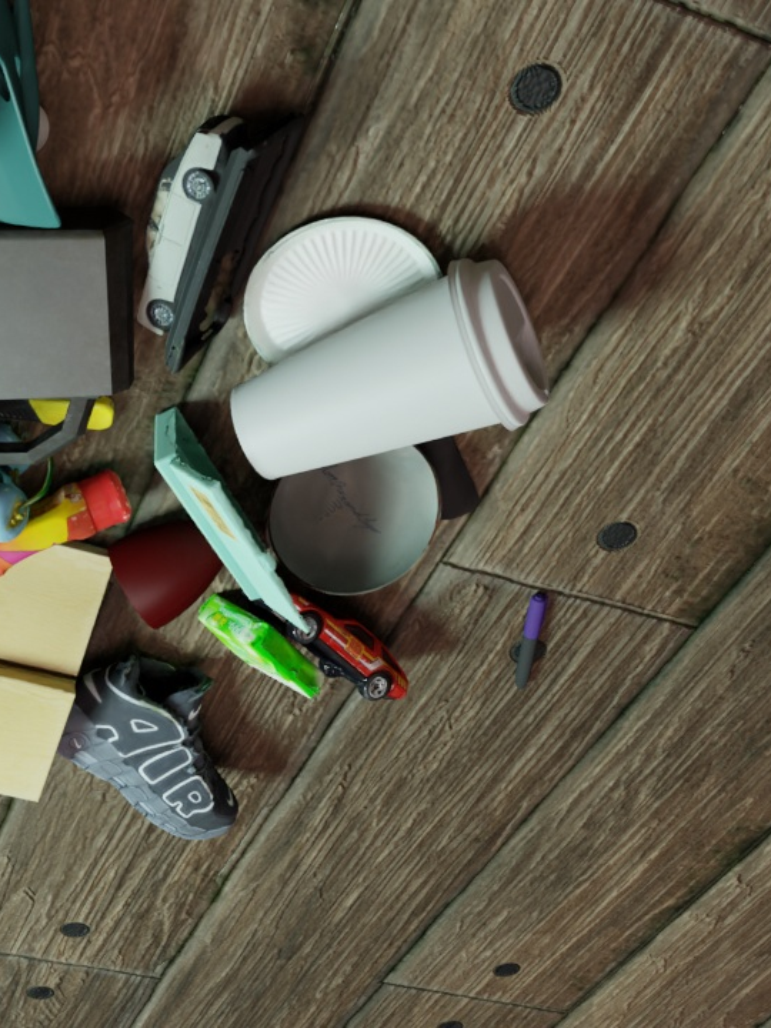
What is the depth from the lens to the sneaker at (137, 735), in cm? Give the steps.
Edges: (162, 660), (163, 831)
True size parallel to the image plane ≈ 17.1 cm
Apparent size = sqrt((163 - 162)^2 + (831 - 660)^2) = 171 px
Focal length ≈ 1310 px
Distance from the camera = focal length * true size / apparent size = 1310 * 17.1 / 171 = 131.0 cm
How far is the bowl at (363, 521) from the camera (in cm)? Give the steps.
Edges: (267, 520), (438, 520)
True size parallel to the image plane ≈ 14.6 cm
Apparent size = 438 - 267 = 171 px
Distance from the camera = focal length * true size / apparent size = 1310 * 14.6 / 171 = 111.8 cm
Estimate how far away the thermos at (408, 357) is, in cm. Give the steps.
Edges: (229, 399), (537, 335)
True size parallel to the image plane ≈ 23.9 cm
Apparent size = sqrt((537 - 229)^2 + (399 - 335)^2) = 315 px
Distance from the camera = focal length * true size / apparent size = 1310 * 23.9 / 315 = 99.4 cm
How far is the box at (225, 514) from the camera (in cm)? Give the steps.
Edges: (161, 412), (305, 633)
True size parallel to the image plane ≈ 22.1 cm
Apparent size = sqrt((305 - 161)^2 + (633 - 412)^2) = 264 px
Distance from the camera = focal length * true size / apparent size = 1310 * 22.1 / 264 = 109.7 cm
